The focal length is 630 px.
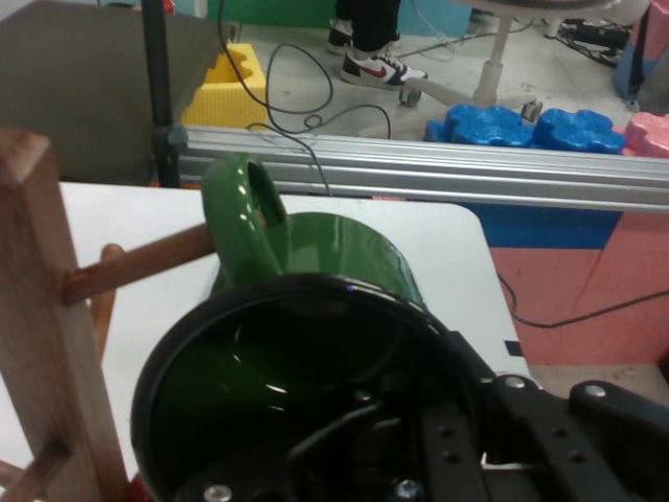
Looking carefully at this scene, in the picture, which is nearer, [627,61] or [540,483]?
[540,483]

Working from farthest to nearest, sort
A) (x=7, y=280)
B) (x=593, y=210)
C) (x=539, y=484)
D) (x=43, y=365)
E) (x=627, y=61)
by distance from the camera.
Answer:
(x=627, y=61)
(x=593, y=210)
(x=43, y=365)
(x=7, y=280)
(x=539, y=484)

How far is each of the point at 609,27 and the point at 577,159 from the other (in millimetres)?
2415

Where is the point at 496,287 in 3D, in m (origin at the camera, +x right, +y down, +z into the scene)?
(0.154, 0.036, 0.608)

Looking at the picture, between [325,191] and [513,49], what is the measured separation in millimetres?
2374

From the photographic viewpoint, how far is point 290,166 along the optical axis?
854mm

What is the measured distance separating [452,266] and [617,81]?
97.45 inches

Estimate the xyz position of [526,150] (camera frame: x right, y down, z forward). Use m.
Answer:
(0.275, -0.144, 0.914)

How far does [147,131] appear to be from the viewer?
2.540 feet

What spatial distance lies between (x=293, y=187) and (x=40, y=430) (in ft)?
2.21

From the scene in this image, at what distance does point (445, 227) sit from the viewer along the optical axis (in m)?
0.68

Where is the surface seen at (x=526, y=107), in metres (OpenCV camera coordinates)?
(0.640, -0.480, 2.134)

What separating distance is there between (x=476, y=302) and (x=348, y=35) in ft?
7.32

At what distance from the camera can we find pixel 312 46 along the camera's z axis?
8.931 feet

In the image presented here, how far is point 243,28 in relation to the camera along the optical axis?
2.81 metres

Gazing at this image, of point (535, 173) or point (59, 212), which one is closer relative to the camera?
point (59, 212)

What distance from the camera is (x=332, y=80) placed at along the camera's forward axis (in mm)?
2479

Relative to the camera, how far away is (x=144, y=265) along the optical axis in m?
0.18

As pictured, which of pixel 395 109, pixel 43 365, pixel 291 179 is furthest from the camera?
pixel 395 109

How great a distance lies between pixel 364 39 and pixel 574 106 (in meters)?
0.89

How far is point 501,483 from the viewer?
0.10 m

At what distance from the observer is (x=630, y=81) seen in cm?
260.0

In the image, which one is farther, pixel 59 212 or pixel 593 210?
pixel 593 210
